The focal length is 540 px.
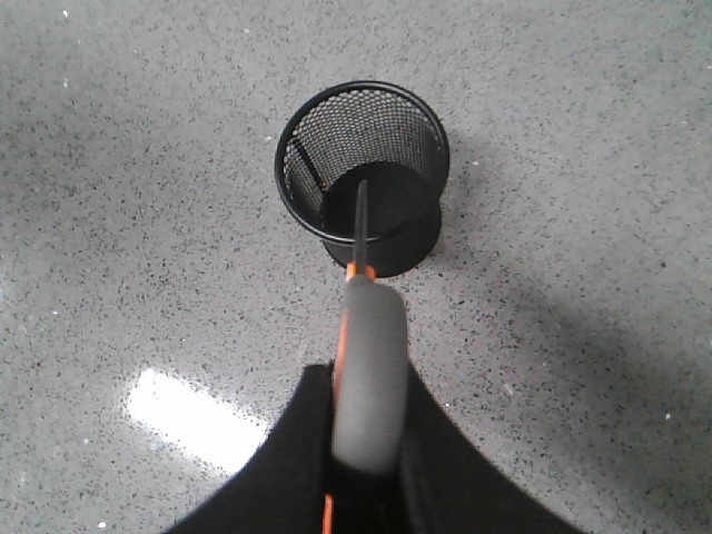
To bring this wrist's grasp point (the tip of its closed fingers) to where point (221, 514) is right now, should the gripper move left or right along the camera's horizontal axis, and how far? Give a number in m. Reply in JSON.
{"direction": "left", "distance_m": 0.017}

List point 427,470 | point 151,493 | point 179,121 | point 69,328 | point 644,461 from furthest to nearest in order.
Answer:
point 179,121 → point 69,328 → point 151,493 → point 644,461 → point 427,470

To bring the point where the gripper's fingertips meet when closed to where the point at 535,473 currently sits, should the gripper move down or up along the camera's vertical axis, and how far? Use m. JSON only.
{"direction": "down", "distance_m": 0.092}

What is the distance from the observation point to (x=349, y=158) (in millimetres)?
356

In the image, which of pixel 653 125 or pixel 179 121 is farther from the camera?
pixel 179 121

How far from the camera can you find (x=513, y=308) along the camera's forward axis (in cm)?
33.9

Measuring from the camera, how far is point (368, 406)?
0.080 meters

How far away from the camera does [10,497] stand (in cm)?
35.2

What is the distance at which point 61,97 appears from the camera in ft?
1.419

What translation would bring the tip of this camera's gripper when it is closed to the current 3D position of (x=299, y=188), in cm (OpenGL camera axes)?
(-3.5, 6.9, -18.8)

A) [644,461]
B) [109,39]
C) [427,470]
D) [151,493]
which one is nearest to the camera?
[427,470]

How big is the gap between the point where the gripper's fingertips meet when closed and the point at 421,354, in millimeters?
227

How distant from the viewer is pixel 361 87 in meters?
0.291

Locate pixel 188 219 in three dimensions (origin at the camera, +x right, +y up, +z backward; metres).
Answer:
(-0.122, 0.025, -0.387)

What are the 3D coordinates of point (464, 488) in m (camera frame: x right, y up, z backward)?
(0.013, -0.029, -0.069)

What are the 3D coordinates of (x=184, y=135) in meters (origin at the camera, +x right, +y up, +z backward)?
(-0.131, 0.089, -0.407)

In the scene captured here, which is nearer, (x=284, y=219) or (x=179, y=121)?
(x=284, y=219)

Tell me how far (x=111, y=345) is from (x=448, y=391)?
0.226 meters

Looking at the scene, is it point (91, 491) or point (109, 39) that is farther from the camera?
point (109, 39)

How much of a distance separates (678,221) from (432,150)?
0.551 feet

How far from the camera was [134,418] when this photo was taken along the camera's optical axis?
0.354 metres

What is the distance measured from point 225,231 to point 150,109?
0.120 meters

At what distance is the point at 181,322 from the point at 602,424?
269mm

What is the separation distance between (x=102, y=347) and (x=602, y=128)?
1.195 feet

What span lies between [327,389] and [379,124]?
0.797ft

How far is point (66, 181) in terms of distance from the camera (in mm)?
411

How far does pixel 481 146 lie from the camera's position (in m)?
0.371
